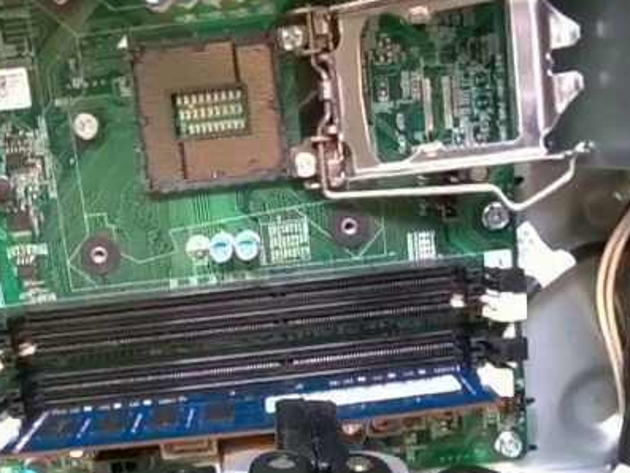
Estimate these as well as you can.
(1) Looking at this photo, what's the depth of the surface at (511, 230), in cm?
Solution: I'd estimate 19.2 cm.
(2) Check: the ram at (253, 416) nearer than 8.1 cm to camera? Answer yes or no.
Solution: no
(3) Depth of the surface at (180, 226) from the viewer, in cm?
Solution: Approximately 18.3 cm.
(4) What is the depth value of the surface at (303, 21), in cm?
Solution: Estimated at 17.6 cm.
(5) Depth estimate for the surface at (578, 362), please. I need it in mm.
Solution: Its depth is about 209 mm.
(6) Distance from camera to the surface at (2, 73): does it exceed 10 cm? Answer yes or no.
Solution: yes
